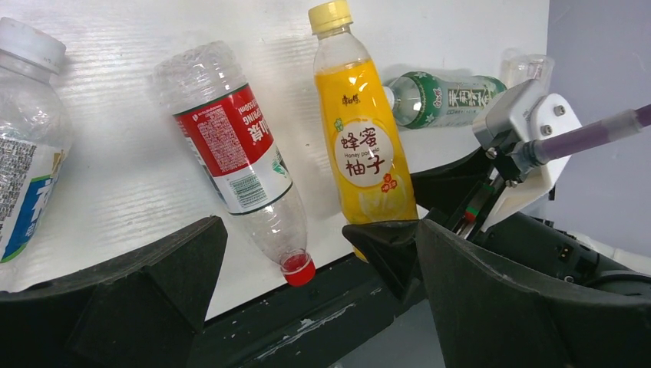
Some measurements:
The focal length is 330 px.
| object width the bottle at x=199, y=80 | 59 mm. |
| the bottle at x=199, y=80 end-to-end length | 222 mm. |
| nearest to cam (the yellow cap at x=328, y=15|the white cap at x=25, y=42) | The white cap. |
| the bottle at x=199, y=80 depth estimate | 227 mm. |
